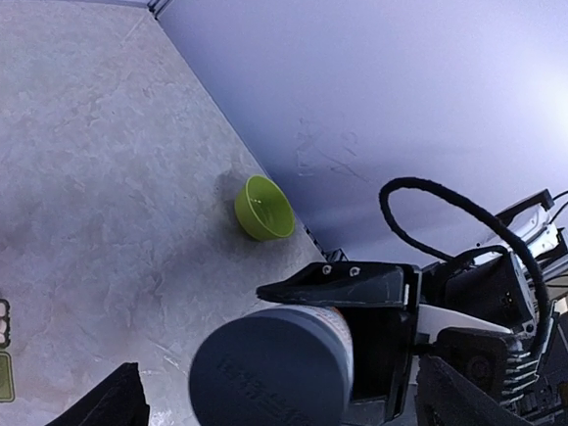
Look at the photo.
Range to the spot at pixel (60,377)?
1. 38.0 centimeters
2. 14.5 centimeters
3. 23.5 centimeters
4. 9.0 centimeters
3. 23.5 centimeters
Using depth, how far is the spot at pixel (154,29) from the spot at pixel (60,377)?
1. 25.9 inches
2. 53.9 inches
1. 25.9 inches
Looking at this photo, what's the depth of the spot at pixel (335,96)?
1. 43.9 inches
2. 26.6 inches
2. 26.6 inches
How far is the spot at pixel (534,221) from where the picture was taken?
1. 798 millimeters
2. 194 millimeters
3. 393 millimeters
3. 393 millimeters
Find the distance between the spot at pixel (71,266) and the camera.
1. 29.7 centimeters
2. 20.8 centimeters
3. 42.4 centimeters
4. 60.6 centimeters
1. 29.7 centimeters
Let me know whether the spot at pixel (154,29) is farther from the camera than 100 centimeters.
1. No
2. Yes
1. No
